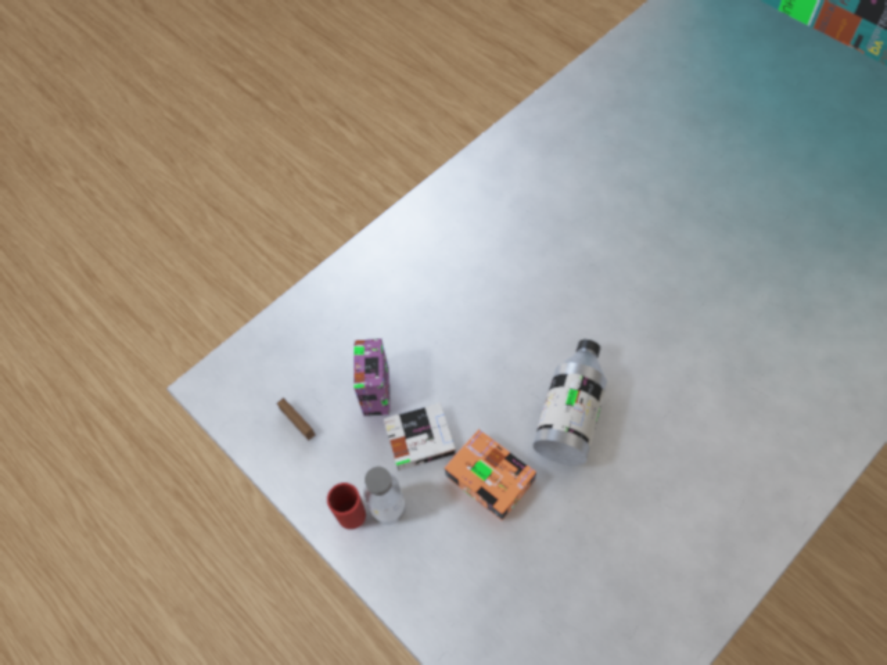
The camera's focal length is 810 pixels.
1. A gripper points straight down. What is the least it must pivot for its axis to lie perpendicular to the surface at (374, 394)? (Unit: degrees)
about 90 deg
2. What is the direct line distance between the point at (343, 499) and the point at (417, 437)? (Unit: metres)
about 0.119 metres
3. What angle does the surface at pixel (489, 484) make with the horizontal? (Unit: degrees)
about 0 deg
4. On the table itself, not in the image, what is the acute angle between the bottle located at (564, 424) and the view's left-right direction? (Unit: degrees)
about 71 deg
